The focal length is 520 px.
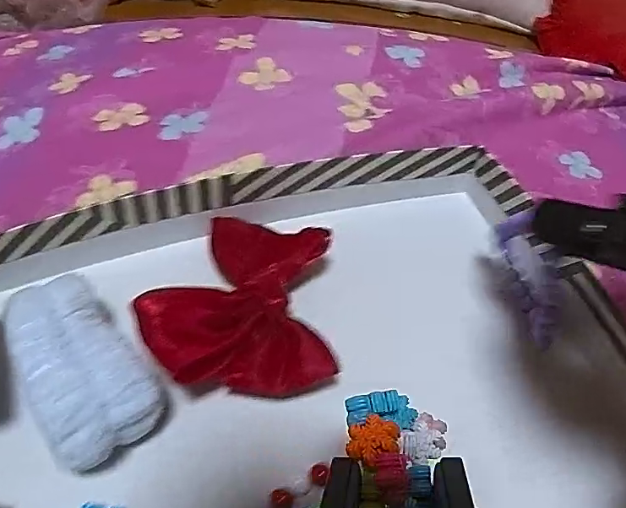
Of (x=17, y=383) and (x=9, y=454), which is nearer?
(x=9, y=454)

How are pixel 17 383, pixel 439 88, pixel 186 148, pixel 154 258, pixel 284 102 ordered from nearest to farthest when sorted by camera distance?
pixel 17 383 < pixel 154 258 < pixel 186 148 < pixel 284 102 < pixel 439 88

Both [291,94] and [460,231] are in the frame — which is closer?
[460,231]

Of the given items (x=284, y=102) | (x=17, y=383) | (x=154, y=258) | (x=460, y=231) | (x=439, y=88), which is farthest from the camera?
(x=439, y=88)

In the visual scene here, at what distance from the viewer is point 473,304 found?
9.88 inches

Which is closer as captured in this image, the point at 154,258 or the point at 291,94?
the point at 154,258

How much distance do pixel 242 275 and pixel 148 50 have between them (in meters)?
0.325

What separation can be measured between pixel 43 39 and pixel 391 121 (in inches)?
16.67

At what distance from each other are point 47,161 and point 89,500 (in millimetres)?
242

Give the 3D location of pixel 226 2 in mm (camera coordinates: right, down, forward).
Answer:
(-129, -350, 657)

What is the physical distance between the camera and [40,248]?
235 mm

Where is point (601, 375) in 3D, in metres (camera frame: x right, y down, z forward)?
(0.140, 0.056, 0.219)

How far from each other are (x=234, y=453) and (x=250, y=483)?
0.014 metres

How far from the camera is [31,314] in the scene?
183 mm

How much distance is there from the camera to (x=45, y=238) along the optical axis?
234 millimetres

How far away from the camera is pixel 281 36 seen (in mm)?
472

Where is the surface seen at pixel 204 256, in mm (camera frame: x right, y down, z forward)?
(-55, 0, 261)

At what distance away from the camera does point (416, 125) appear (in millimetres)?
329

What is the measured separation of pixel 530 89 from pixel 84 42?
431mm

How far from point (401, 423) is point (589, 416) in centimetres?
13.4

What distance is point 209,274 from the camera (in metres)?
0.253

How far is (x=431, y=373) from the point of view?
0.222m

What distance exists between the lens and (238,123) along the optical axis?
359 mm
